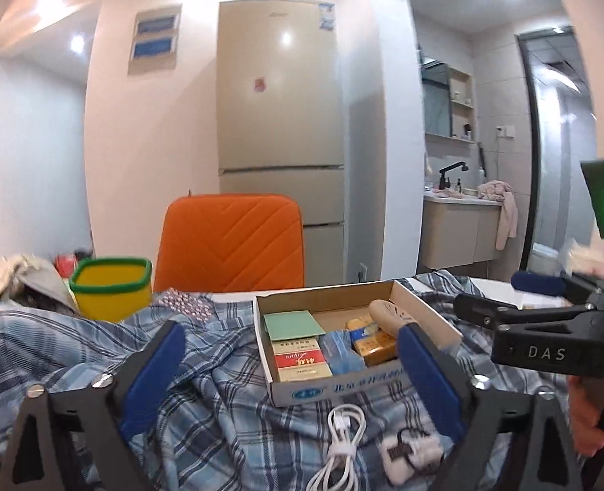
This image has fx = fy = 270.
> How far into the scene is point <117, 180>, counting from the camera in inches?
52.5
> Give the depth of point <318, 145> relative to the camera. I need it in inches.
42.1
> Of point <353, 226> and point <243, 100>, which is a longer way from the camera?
point <353, 226>
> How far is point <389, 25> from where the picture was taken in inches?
40.7
